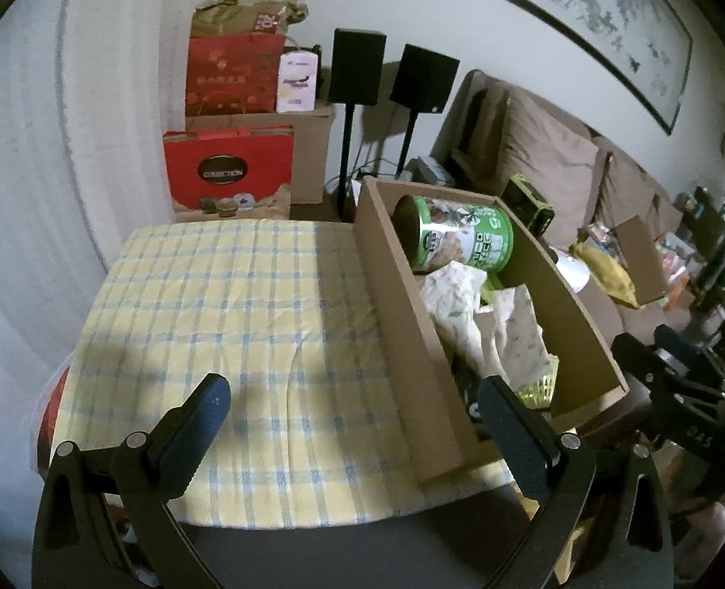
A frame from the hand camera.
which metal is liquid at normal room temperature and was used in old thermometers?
mercury
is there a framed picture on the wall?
yes, there's a framed picture up on the wall.
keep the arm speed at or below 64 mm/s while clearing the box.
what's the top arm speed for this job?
the arm can go up to 64 mm/s.
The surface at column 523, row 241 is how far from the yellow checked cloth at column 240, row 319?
38.8 cm
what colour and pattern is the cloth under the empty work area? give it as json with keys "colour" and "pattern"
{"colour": "yellow with blue and white", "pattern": "checked"}
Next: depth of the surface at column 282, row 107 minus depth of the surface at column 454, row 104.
-36.0 cm
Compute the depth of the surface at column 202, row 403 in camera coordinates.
8.3 cm
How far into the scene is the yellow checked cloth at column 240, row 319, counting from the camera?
30.2 cm
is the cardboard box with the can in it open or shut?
open at the top
